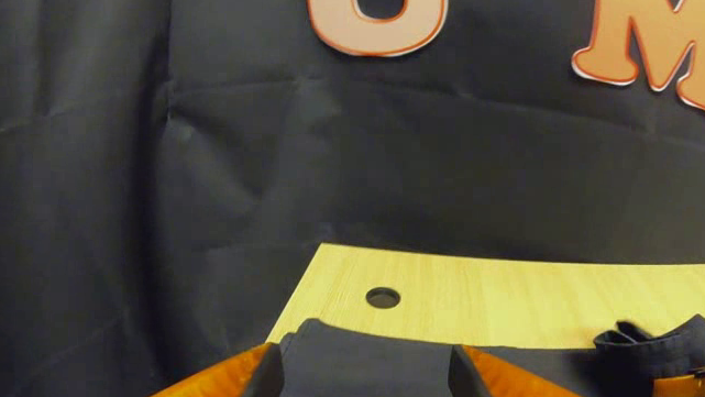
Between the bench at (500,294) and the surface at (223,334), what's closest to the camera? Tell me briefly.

The bench at (500,294), by the look of it.

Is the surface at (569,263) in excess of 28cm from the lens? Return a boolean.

true

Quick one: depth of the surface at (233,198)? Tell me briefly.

Estimated at 74.1cm.

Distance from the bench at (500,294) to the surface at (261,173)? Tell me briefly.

approx 53.8cm

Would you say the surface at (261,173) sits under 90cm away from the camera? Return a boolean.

true

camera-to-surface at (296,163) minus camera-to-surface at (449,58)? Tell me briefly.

About 17.1cm.

